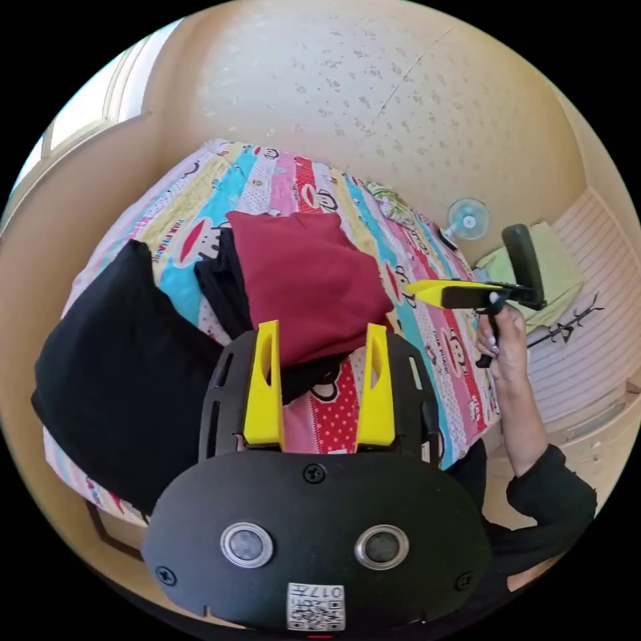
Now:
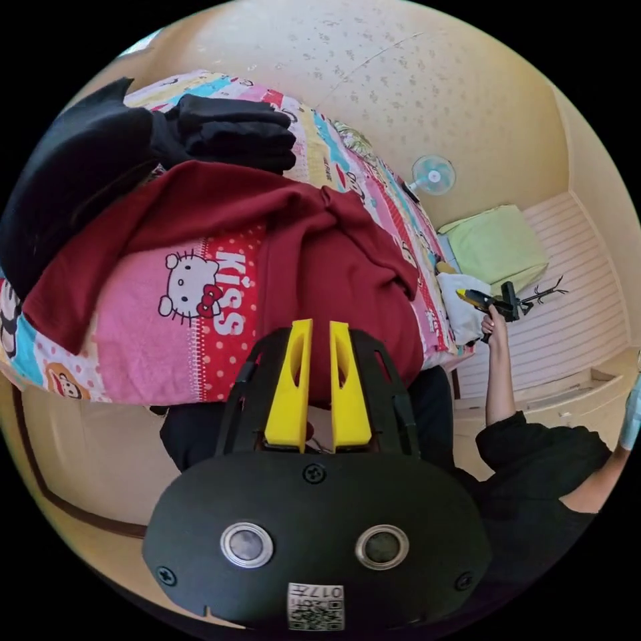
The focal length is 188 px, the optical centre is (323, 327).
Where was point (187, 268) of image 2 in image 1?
hidden
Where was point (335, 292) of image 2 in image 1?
hidden
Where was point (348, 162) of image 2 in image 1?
[392, 247]
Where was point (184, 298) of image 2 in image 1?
hidden
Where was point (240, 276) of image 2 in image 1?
hidden
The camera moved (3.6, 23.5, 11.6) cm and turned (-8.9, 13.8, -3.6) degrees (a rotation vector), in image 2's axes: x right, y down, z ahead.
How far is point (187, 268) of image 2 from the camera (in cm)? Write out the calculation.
In image 1: hidden, so can't triangulate
Depth ≈ 15.5 cm
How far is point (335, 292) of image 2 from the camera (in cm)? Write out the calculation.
In image 1: hidden, so can't triangulate
Depth ≈ 26.5 cm
